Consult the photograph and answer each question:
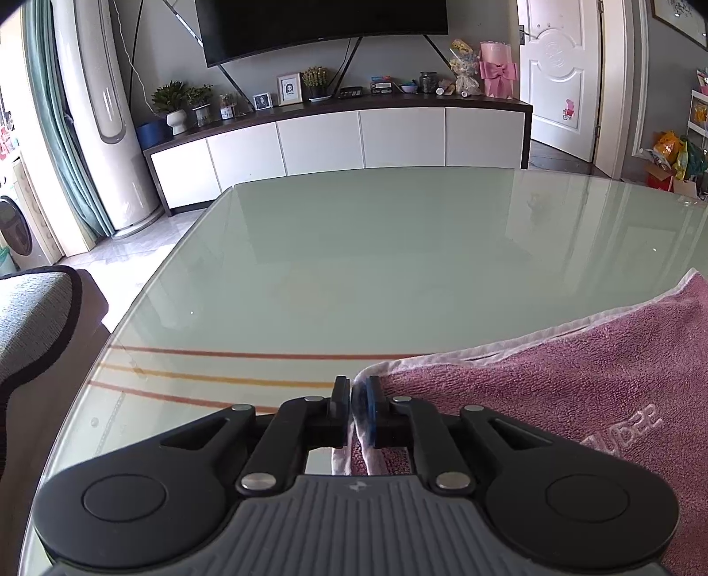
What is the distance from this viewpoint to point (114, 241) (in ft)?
5.25

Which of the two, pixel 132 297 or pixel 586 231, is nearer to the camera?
pixel 586 231

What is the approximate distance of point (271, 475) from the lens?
60mm

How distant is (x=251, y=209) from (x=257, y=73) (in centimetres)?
152.1

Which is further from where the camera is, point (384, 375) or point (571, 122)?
point (571, 122)

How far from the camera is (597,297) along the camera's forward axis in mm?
211

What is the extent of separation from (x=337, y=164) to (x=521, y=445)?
4.892 ft

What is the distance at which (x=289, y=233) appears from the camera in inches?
12.48

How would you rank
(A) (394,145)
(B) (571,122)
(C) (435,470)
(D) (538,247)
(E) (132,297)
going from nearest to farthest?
(C) (435,470) → (D) (538,247) → (E) (132,297) → (A) (394,145) → (B) (571,122)

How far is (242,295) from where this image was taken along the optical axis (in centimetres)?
25.3

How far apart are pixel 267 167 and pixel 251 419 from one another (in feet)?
5.09

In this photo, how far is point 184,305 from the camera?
0.834 feet

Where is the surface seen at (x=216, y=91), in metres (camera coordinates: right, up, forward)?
(-0.760, 1.168, 1.412)

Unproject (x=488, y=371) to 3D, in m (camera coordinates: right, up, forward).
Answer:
(0.070, -0.034, 0.167)

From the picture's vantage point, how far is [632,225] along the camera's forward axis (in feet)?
0.94

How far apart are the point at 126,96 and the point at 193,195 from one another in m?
0.83

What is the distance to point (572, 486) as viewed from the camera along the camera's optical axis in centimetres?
4.9

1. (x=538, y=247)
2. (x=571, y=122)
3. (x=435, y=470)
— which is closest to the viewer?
(x=435, y=470)

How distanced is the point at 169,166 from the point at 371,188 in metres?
1.54

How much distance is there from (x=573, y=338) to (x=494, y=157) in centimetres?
140.1

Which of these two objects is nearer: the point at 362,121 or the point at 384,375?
the point at 384,375

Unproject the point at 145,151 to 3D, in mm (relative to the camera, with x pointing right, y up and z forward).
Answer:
(-1113, 822, 1353)

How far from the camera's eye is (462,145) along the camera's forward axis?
4.209 ft
